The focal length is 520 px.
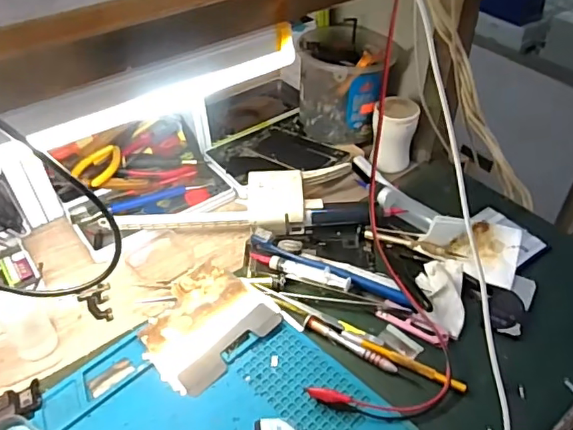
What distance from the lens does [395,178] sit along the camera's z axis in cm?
65.2

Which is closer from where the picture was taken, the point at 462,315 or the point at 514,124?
the point at 462,315

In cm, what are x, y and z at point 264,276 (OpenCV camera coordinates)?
(-2.2, 6.2, 53.0)

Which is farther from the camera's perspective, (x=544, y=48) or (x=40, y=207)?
(x=544, y=48)

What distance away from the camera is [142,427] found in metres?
0.42

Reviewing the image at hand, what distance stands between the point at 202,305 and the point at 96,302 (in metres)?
0.11

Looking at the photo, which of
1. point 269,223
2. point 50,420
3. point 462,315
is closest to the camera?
point 50,420

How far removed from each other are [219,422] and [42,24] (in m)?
0.32

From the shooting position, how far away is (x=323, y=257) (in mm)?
546

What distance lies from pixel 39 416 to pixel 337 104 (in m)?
0.46

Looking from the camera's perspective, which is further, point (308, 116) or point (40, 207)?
point (308, 116)

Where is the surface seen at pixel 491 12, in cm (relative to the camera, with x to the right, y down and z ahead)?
(46.7, -46.0, 117.5)

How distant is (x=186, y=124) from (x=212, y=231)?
16.8cm

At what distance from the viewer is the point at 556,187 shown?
1205mm

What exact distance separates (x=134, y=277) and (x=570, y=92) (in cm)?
98.7

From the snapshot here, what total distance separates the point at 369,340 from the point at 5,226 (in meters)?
0.41

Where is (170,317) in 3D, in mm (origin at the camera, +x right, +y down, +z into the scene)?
(-109, 96, 493)

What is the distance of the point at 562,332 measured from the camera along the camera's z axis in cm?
47.4

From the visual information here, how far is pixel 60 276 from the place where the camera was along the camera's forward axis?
0.55 meters

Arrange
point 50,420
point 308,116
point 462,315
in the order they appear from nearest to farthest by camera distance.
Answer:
1. point 50,420
2. point 462,315
3. point 308,116

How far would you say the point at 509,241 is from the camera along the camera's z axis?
1.780 ft

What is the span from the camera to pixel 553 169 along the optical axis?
1.19 m

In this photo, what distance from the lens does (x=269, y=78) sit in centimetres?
82.3
